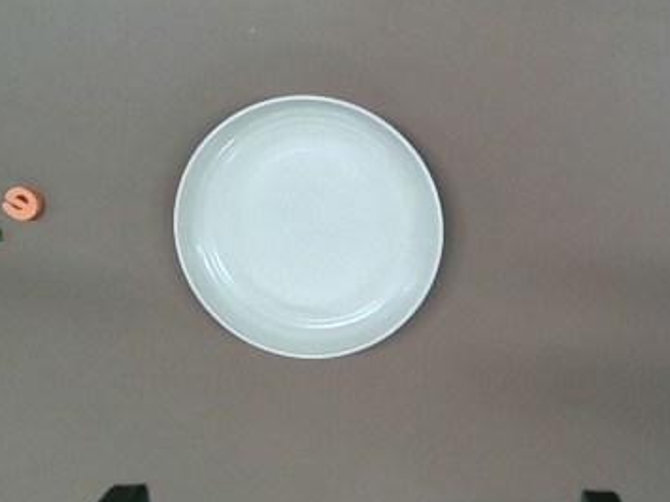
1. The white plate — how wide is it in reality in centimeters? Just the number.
19.9
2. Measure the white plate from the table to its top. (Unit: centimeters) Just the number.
1.8
